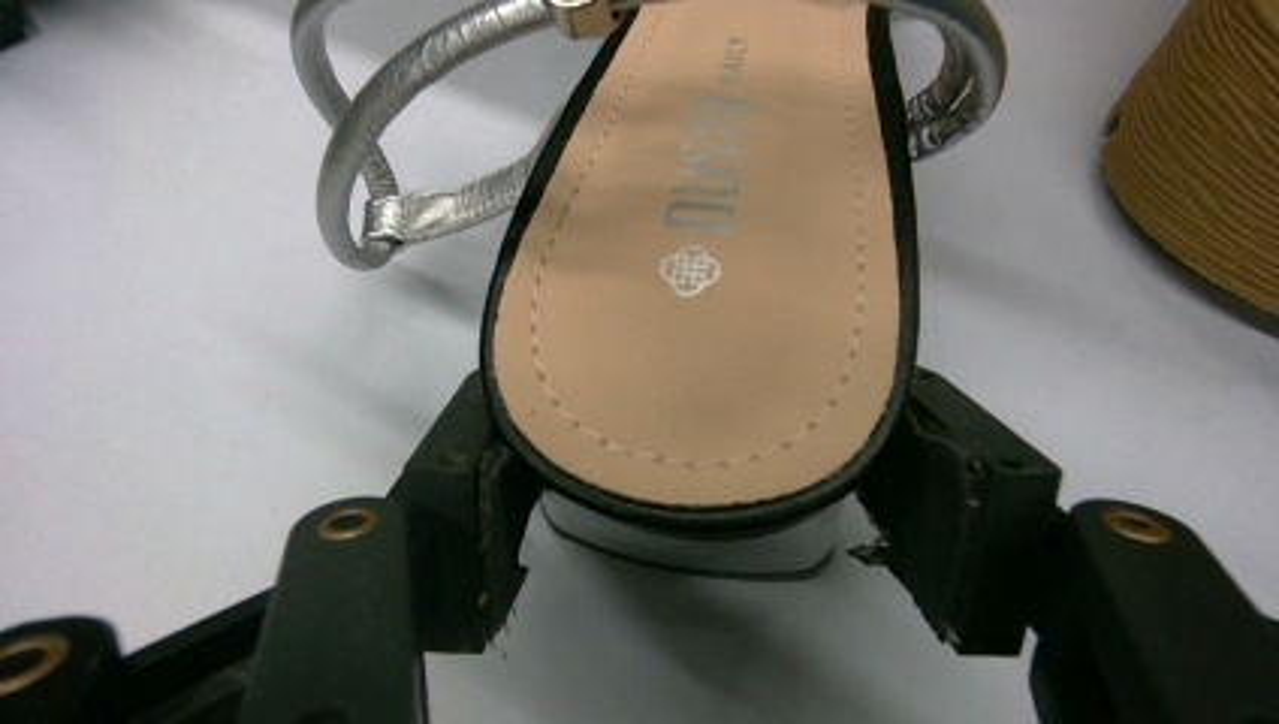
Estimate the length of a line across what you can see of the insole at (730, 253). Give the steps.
True size ≈ 4.5 cm
Edges: (517, 253), (894, 253)
Size in the image = 894 − 517 = 377 px
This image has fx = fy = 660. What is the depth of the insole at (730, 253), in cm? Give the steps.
Distance = focal length × true size ÷ size in the image = 660 × 4.5 ÷ 377 = 7.9 cm
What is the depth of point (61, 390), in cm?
13.2
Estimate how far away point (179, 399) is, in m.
0.131
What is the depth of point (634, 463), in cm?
6.6
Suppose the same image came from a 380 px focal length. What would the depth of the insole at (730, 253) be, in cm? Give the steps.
Distance = focal length × true size ÷ size in the image = 380 × 4.5 ÷ 377 = 4.5 cm
